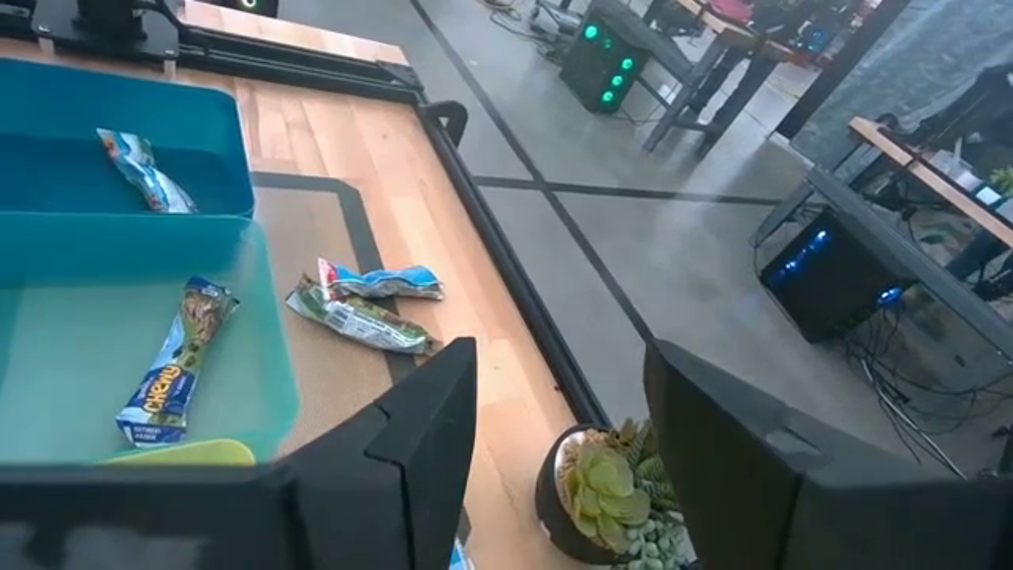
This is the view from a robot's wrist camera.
The side of the image the succulent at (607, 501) must move toward to reach the teal tray at (97, 269) is the left.
In this shot, the vertical image direction of the teal tray at (97, 269) with respect to the succulent is up.
